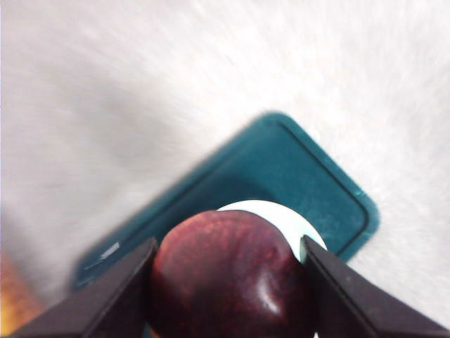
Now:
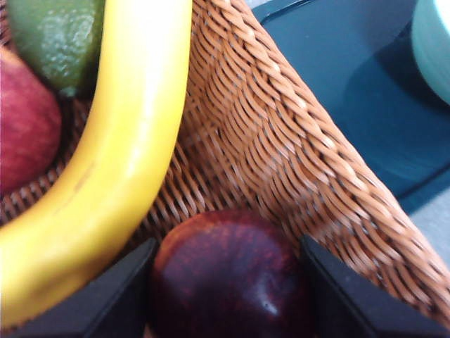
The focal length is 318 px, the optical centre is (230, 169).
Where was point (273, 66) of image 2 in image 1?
out of view
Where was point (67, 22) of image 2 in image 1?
out of view
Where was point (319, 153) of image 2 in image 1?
out of view
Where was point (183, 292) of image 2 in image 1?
moved
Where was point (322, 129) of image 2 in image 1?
out of view
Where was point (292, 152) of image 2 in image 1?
out of view
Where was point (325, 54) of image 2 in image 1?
hidden
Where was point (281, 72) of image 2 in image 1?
out of view
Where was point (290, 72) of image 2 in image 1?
out of view
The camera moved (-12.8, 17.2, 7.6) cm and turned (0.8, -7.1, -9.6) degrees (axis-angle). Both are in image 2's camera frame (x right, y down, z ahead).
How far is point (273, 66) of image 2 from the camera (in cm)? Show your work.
Same point in image 1: out of view, so can't triangulate
Estimated depth ≈ 14.2 cm
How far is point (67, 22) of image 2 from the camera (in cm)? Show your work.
Same point in image 1: out of view, so can't triangulate
Estimated depth ≈ 14.9 cm
